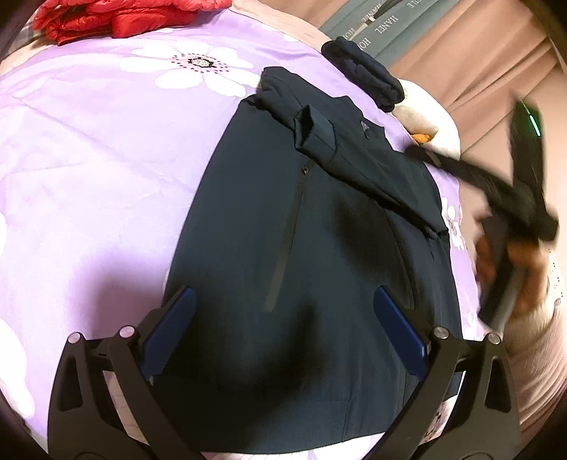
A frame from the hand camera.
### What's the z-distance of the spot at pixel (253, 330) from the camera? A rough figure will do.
12cm or so.

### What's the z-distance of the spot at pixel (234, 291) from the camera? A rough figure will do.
13cm or so.

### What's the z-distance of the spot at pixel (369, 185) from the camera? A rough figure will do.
30cm or so.

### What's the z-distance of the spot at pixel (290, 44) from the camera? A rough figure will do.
47cm or so.

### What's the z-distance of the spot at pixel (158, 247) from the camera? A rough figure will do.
13cm or so.

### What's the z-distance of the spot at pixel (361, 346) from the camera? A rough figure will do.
16cm or so.

